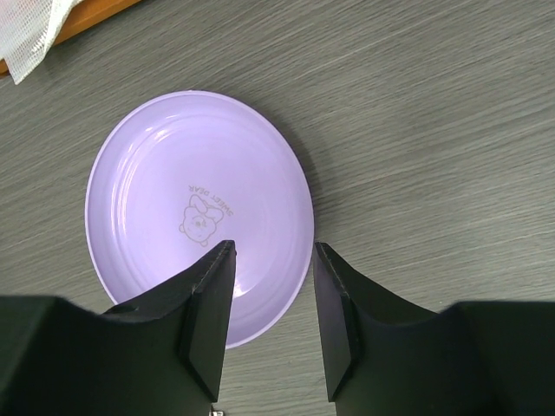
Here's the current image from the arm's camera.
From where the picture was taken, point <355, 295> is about 0.09 meters away.
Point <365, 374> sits 0.06 meters from the camera.
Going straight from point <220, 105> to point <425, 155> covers 0.15 meters.
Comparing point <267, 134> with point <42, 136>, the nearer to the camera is point <267, 134>.
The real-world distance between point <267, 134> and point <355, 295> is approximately 0.18 meters.
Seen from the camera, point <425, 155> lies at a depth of 0.23 meters.
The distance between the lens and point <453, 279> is 0.23 meters.
